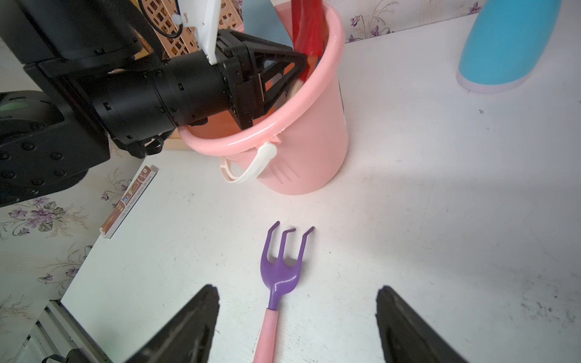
For alignment with the blue spray bottle at (513,27), what lateral step should the arm take?
[1] right by 26.0 cm [2] left by 26.0 cm
[1]
How far away along the pointing direction is the blue spray bottle at (513,27) from the gripper fingertips?
[1] 33.1 cm [2] 67.4 cm [3] 23.2 cm [4] 47.2 cm
[3]
